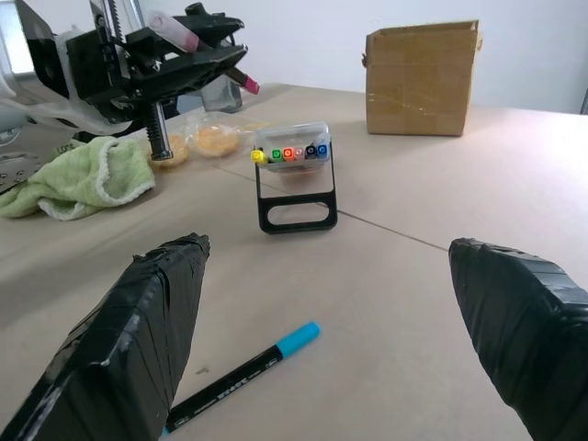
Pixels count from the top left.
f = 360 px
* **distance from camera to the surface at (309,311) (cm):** 27.7
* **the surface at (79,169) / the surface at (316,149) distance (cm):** 32.8
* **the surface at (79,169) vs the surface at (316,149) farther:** surface at (79,169)
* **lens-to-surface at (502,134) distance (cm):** 49.7
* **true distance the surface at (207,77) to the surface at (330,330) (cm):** 19.4
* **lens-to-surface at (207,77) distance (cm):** 23.9
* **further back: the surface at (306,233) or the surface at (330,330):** surface at (306,233)
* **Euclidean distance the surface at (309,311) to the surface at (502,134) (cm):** 40.2
